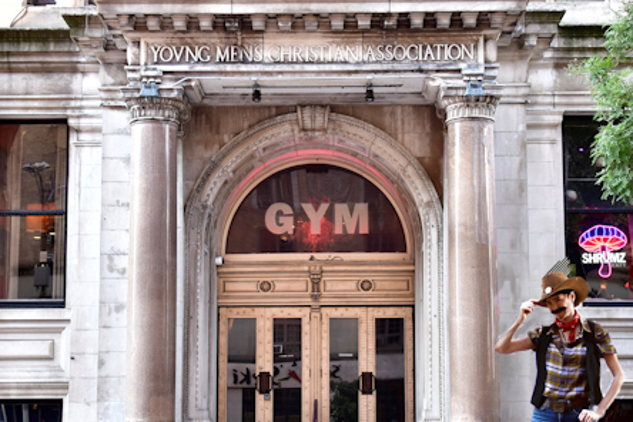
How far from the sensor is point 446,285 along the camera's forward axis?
14.0 m

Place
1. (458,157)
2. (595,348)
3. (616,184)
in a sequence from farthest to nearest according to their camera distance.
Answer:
1. (458,157)
2. (616,184)
3. (595,348)

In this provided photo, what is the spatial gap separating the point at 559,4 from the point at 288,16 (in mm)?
4718

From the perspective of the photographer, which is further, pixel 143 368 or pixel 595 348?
pixel 143 368

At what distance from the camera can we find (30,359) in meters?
14.9

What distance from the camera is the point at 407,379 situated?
609 inches

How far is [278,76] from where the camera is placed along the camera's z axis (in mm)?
13759

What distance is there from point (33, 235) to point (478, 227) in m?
7.11

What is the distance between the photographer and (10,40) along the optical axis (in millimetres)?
15174

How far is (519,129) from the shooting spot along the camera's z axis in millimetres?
14829

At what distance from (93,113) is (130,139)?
1.18 metres

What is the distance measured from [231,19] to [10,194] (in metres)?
4.92

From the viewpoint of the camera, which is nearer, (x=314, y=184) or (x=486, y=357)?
(x=486, y=357)

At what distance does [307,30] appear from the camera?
45.1 feet

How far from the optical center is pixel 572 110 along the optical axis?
601 inches

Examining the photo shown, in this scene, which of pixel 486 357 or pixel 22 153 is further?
pixel 22 153

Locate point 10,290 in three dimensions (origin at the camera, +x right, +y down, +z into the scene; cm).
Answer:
(-491, 127, 1532)

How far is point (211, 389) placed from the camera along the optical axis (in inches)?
598

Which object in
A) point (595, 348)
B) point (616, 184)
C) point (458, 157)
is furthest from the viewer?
point (458, 157)

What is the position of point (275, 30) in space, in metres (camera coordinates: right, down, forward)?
(-0.58, -2.55, 13.73)

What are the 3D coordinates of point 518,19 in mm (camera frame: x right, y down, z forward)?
(2824, -2682, 13633)

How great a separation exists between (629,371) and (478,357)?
304cm

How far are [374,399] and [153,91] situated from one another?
19.8ft
